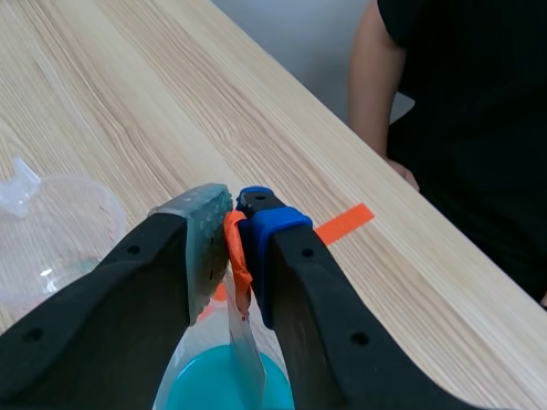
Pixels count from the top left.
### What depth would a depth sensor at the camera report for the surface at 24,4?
544 millimetres.

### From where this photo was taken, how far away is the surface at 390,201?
439 millimetres.

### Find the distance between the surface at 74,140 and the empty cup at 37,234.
139 millimetres.

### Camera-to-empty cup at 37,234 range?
317 millimetres.

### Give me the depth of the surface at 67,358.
62 millimetres.

